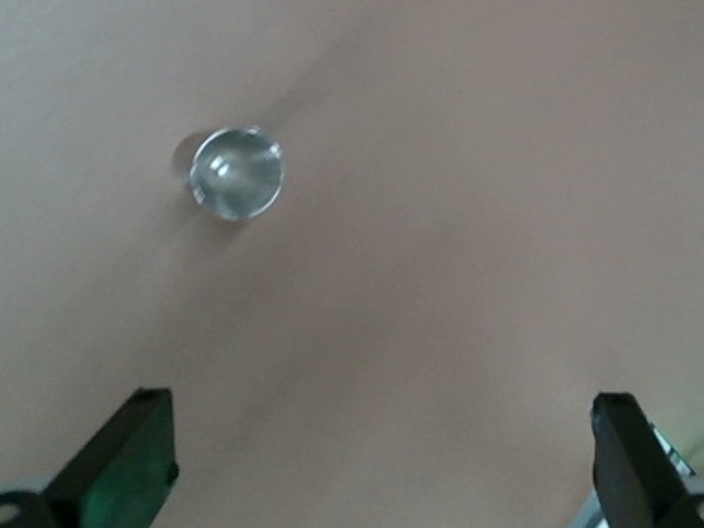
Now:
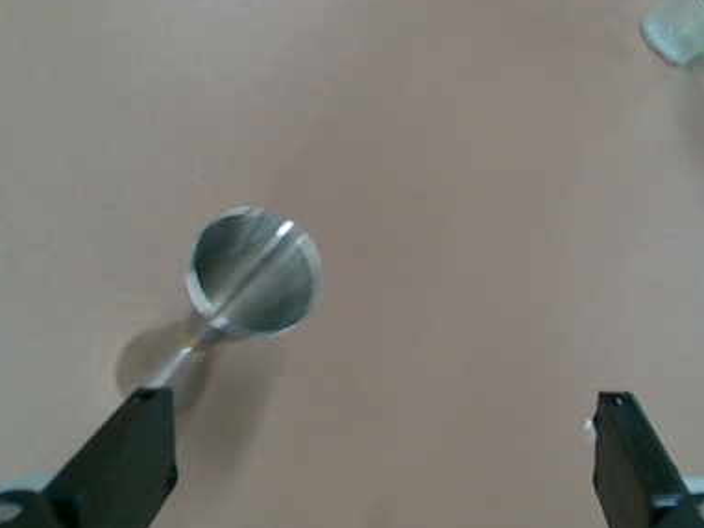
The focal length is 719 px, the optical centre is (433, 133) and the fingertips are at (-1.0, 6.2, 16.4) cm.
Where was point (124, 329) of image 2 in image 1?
[180, 130]
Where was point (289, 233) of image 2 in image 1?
[274, 156]
